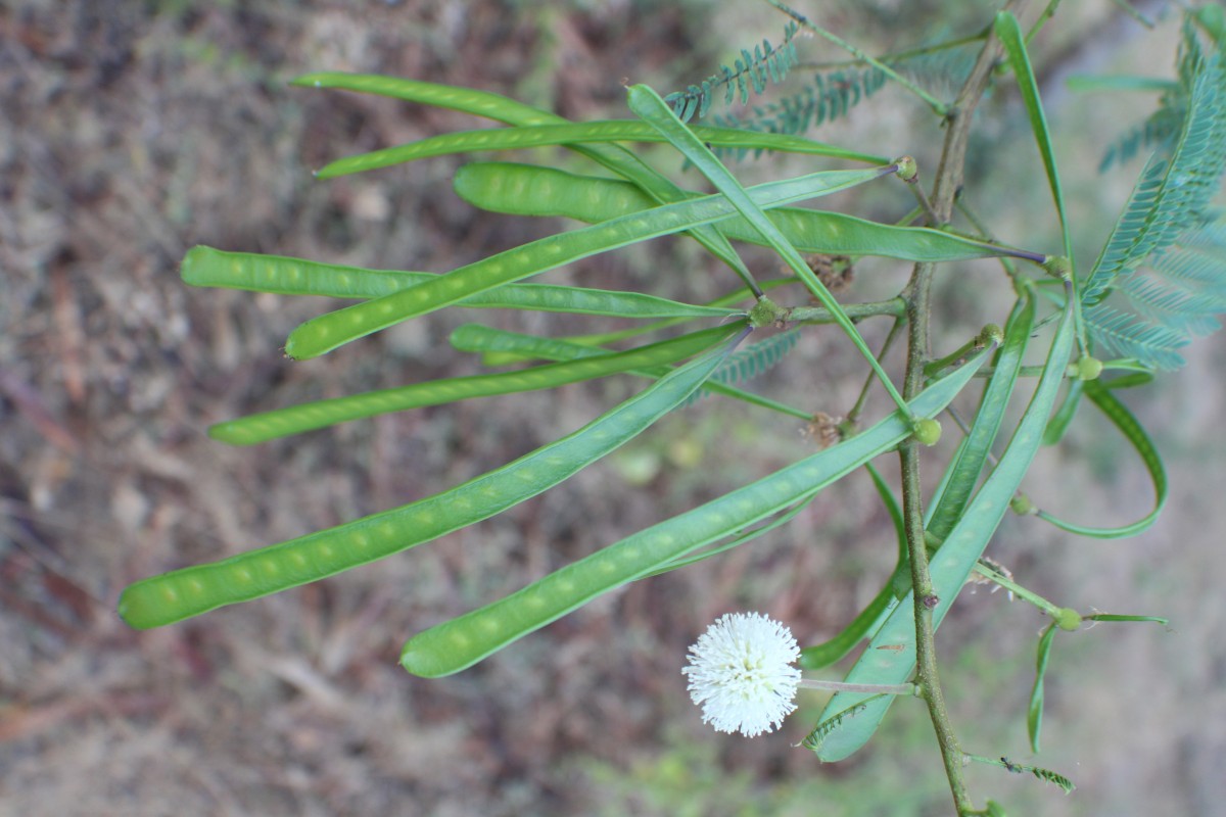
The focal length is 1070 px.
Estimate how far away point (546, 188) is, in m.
0.190
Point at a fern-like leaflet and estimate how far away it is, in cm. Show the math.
Position in the image: (740, 76)
Endpoints: (673, 111), (795, 45)
Apparent span = √((795 - 673)² + (111 - 45)²) = 139 px
True span ≈ 2.6 cm
Distance from the camera = focal length × true span / apparent span = 1070 × 2.6 / 139 = 20.0 cm
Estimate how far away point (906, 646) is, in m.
0.175
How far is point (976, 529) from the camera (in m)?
0.178
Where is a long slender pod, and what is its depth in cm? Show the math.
Position in the image: (404, 518)
Endpoints: (129, 621), (727, 351)
Apparent span = √((727 - 129)² + (621 - 351)²) = 656 px
True span ≈ 10.4 cm
Distance from the camera = focal length × true span / apparent span = 1070 × 10.4 / 656 = 17.0 cm
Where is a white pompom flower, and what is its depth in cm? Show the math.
Position in the image: (744, 674)
Endpoints: (741, 731), (748, 614)
Apparent span = √((748 - 741)² + (731 - 614)²) = 117 px
True span ≈ 2.0 cm
Distance from the camera = focal length × true span / apparent span = 1070 × 2.0 / 117 = 18.3 cm
